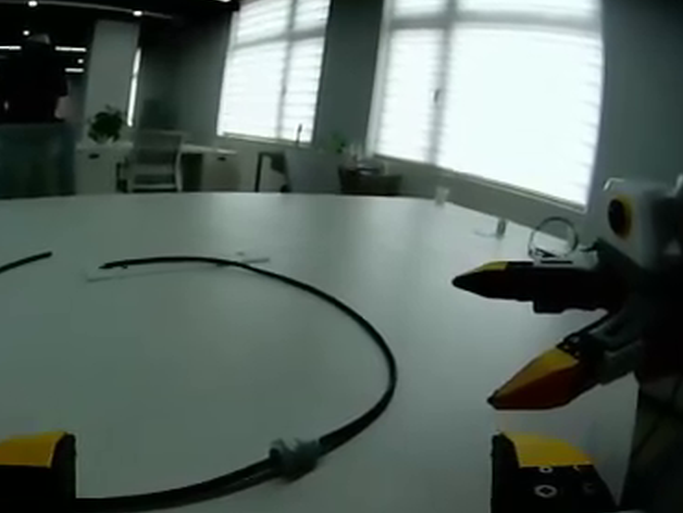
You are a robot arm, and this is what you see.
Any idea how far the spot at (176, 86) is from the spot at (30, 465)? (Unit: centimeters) approx. 672.8cm
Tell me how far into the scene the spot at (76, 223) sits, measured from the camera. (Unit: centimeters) approx. 65.1cm
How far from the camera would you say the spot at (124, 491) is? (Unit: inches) approx. 6.7in
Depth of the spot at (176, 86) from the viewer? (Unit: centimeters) approx. 559.0cm
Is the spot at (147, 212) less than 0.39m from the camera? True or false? false
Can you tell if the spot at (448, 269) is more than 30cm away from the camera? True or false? true
